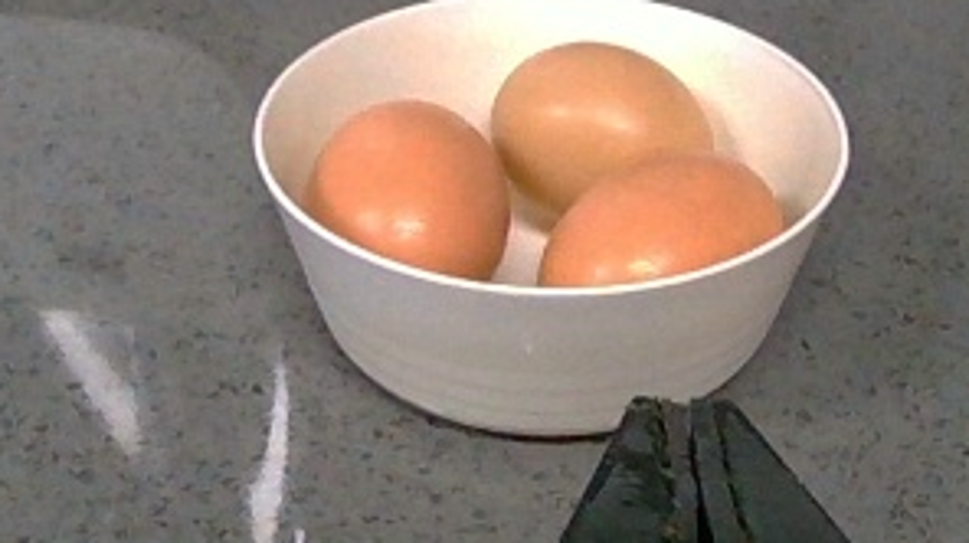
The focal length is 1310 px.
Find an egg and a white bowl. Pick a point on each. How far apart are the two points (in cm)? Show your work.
Egg: at (407, 184), depth ≈ 25.6 cm
White bowl: at (502, 354), depth ≈ 22.8 cm
Offset in the image plane ≈ 3.5 cm
Depth offset = 25.6 - 22.8 = 2.8 cm
Straight-line distance = √(offset in the image plane² + depth offset²) = √(3.5² + 2.8²) = 4.5 cm
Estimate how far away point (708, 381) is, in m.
0.250
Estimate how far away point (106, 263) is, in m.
0.299
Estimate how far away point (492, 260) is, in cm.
26.4
